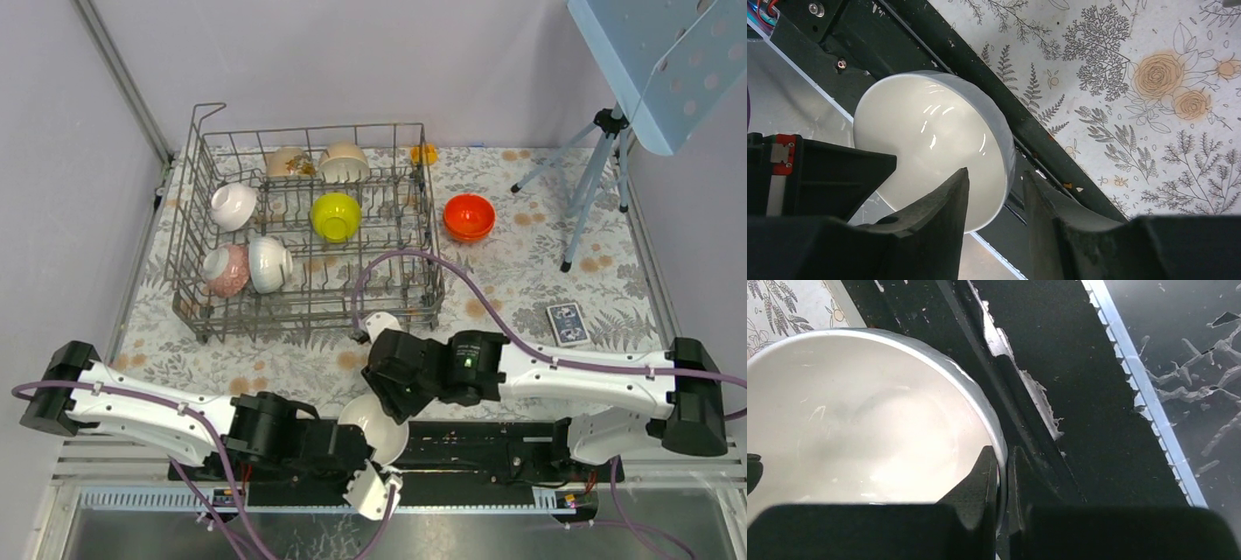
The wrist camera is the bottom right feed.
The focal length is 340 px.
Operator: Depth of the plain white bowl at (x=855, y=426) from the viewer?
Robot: It's about 17.9 cm away.
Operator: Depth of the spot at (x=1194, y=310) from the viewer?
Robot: It's about 17.7 cm away.
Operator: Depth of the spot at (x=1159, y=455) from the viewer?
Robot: It's about 20.9 cm away.
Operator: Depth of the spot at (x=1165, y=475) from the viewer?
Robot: It's about 21.2 cm away.
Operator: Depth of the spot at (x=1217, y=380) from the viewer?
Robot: It's about 18.5 cm away.
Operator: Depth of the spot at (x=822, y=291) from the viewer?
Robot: It's about 24.3 cm away.
